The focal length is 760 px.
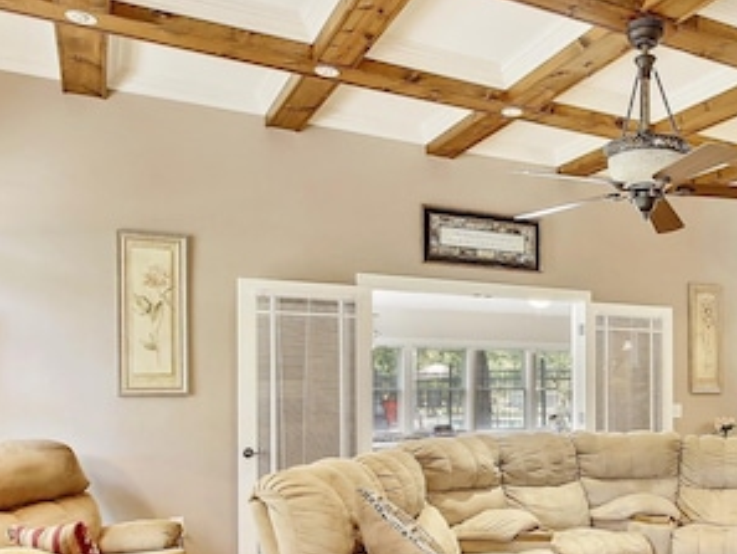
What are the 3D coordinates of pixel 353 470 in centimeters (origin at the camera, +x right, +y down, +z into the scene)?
(-5, 86, 338)

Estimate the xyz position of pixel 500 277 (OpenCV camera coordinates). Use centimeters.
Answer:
(107, 1, 602)

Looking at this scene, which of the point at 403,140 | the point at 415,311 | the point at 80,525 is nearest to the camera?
the point at 80,525

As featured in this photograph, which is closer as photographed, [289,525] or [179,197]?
[289,525]

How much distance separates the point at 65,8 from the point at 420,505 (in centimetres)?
288

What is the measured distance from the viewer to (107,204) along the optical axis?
508cm

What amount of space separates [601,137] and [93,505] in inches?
161

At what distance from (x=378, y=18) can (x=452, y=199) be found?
2.35m

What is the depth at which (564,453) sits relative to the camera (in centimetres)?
458

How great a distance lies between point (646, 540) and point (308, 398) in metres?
2.42

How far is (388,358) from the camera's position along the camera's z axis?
943 cm

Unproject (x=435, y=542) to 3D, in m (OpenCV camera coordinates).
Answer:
(0.31, 1.22, 3.39)

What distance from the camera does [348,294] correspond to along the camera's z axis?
546cm

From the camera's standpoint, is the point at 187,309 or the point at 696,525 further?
the point at 187,309

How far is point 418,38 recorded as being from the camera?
14.3 ft

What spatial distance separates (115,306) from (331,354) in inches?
54.0

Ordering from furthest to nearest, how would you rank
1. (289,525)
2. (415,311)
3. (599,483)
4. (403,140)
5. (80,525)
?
(415,311) → (403,140) → (599,483) → (80,525) → (289,525)

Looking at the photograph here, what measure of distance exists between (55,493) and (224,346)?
54.2 inches

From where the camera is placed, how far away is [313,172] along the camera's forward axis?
5593mm

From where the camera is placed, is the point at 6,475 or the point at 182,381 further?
the point at 182,381

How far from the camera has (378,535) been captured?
117 inches

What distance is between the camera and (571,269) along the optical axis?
6.26 m

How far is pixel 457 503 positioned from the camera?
13.9 feet
